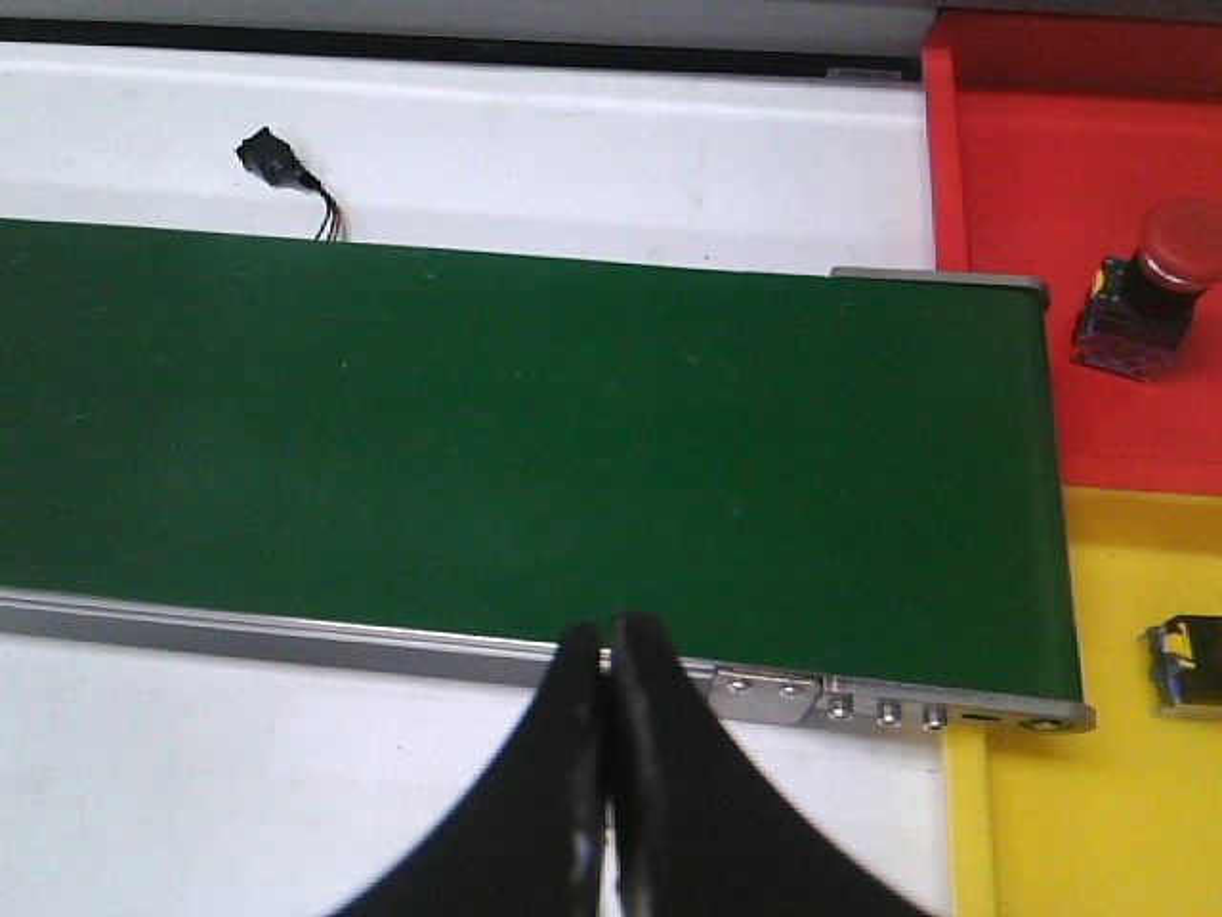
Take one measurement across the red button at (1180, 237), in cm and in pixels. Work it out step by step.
True span ≈ 3.3 cm
Edge pixels: (1180, 199), (1180, 285)
Span in the image = 285 - 199 = 86 px
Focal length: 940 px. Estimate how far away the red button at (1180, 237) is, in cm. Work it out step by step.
Distance = focal length * true span / span in the image = 940 * 3.3 / 86 = 36.1 cm
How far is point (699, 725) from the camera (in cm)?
8.7
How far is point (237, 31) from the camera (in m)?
0.52
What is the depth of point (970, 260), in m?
0.43
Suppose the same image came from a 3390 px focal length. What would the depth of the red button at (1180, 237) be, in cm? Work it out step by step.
Distance = focal length * true span / span in the image = 3390 * 3.3 / 86 = 130.1 cm
